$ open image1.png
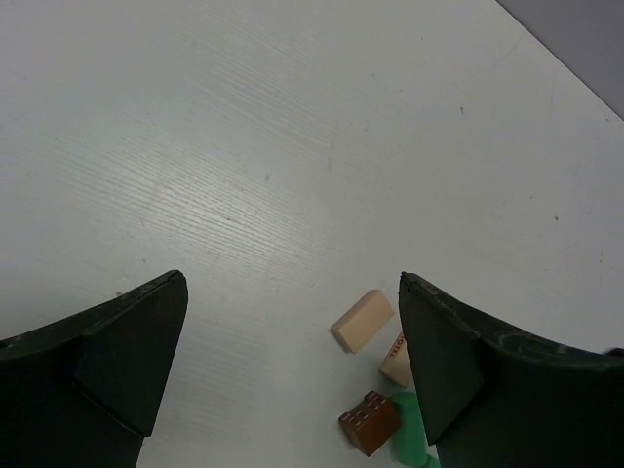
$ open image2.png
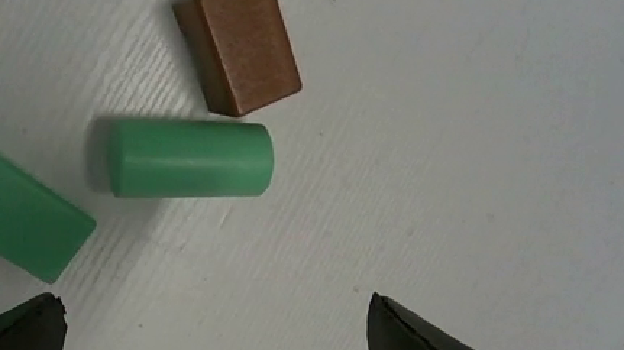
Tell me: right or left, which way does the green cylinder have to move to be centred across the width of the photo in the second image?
right

